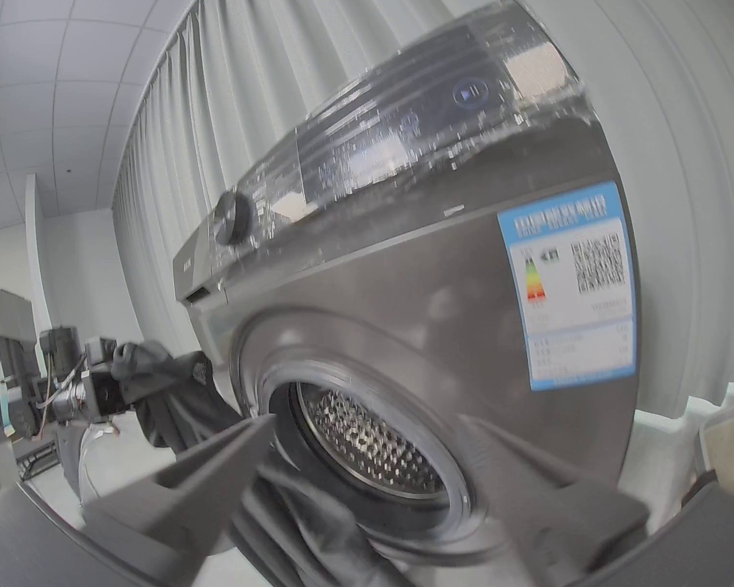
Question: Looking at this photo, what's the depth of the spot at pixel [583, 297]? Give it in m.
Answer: 0.111 m.

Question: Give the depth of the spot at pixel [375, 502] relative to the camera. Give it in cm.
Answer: 36.4 cm.

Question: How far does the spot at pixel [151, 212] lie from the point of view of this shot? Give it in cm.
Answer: 165.4 cm.

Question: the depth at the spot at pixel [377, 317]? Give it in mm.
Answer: 187 mm.

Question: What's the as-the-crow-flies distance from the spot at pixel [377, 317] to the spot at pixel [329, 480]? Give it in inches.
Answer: 15.3 in.

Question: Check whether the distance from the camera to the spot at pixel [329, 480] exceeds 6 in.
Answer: Yes.

